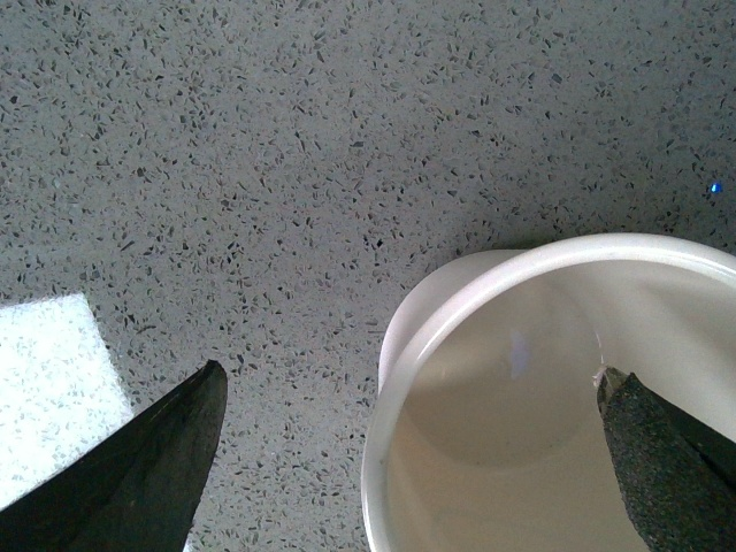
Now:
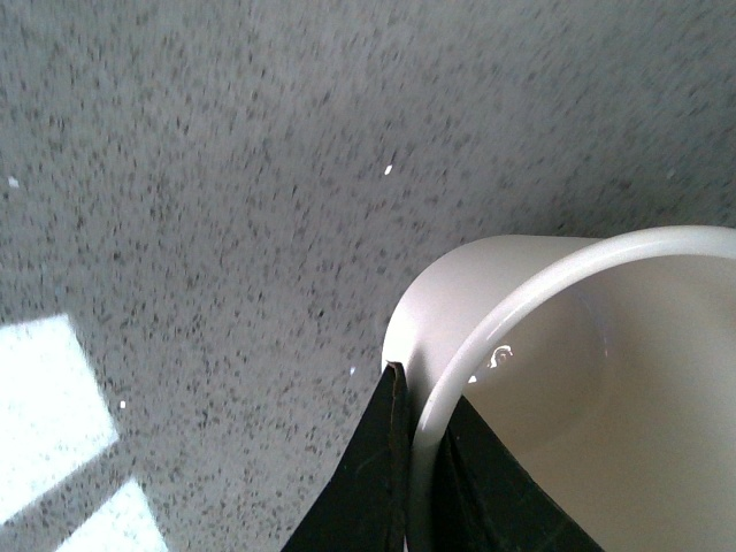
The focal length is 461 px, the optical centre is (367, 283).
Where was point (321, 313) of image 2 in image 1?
[380, 241]
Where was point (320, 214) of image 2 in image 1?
[381, 123]
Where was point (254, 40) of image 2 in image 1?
out of view
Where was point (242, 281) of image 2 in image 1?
[287, 201]
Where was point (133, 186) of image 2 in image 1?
[162, 88]
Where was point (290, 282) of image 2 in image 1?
[344, 203]
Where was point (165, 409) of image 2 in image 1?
[194, 352]
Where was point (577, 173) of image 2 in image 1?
[694, 76]
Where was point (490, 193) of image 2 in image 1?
[585, 101]
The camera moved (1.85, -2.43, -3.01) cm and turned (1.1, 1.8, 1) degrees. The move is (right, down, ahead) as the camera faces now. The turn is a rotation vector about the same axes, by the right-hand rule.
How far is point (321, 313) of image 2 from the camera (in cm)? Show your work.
Same point in image 1: (380, 241)
Lens distortion: small
Without the rotation = (380, 241) rotated by (-1.1, -1.8, -1) degrees = (365, 250)
Disparity in y = 250 − 313 = -63 px
Pixels from centre = 250 − 283 = -33 px
Depth = (focal length × move down − pixels from centre × move ahead) ÷ disparity = (461 × (-2.43) − (-33) × (-3.01)) ÷ (-63) = (-1120.23 − 99.33) ÷ (-63) = -1219.56 ÷ (-63) = 19.4 cm
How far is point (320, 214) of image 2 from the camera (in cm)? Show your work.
Same point in image 1: (381, 123)
Lens distortion: small
Without the rotation = (381, 123) rotated by (-1.1, -1.8, -1) degrees = (364, 133)
Disparity in y = 133 − 214 = -81 px
Pixels from centre = 133 − 283 = -150 px
Depth = (focal length × move down − pixels from centre × move ahead) ÷ disparity = (461 × (-2.43) − (-150) × (-3.01)) ÷ (-81) = (-1120.23 − 451.5) ÷ (-81) = -1571.73 ÷ (-81) = 19.4 cm
